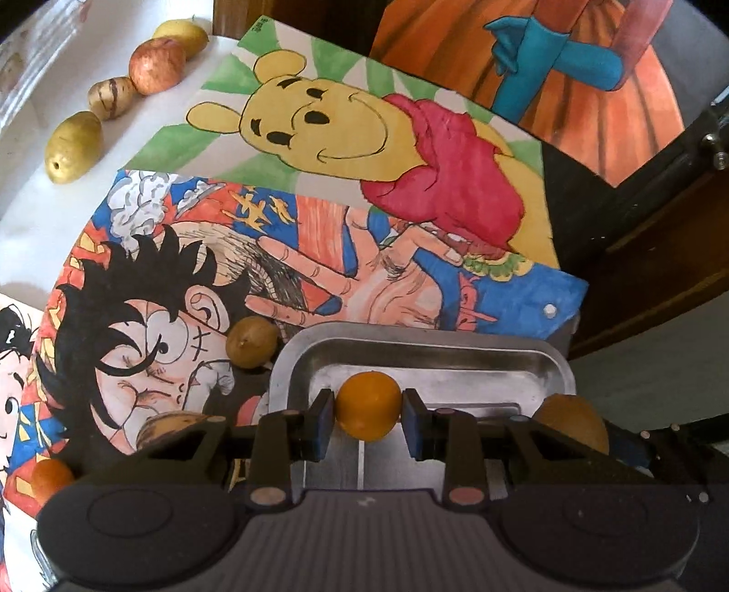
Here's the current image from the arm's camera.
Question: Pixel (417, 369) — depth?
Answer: Around 8.2 inches.

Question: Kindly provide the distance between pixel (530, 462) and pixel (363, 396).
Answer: I'd say 3.6 inches.

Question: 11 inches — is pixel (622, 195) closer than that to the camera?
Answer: No.

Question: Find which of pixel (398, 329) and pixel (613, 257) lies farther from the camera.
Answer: Pixel (613, 257) lies farther out.

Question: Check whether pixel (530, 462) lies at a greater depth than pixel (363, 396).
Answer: No.

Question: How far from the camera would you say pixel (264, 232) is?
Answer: It's roughly 8.0 inches from the lens.

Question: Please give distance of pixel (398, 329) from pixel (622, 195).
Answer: It comes to 29.5 inches.

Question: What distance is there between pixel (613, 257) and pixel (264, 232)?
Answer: Somewhere around 34.6 inches.

